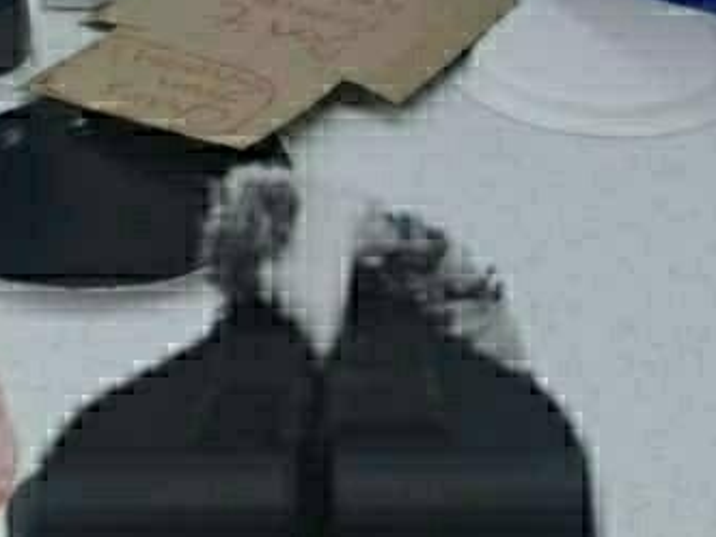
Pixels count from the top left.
<question>Would the spot at (630, 410) be more than 100 cm from the camera in this shot? Answer yes or no.</question>
<answer>No</answer>
<question>Need the farther of the spot at (255, 1) and the point near (76, 186) from the camera.</question>
<answer>The spot at (255, 1)</answer>
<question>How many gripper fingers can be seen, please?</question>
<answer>Two gripper fingers</answer>
<question>What depth does the camera see the white plate near (604, 65) at? Round it.</question>
<answer>~94 cm</answer>
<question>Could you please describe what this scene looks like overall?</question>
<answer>A blurry view looks down on a pale, lightly speckled surface, with two dark gripper fingers with frayed, greyish tips reaching in from the bottom. Beyond them are brown cardboard-like pieces with reddish markings, a dark object on the left, and a white rounded item at the upper right. Other items are only partly visible at the edges of the view.</answer>
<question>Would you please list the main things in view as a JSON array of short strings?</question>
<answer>["black gripper fingers with frayed tips", "brown cardboard-like pieces with reddish markings", "dark object on the left", "white rounded plate-like item", "pale speckled surface"]</answer>
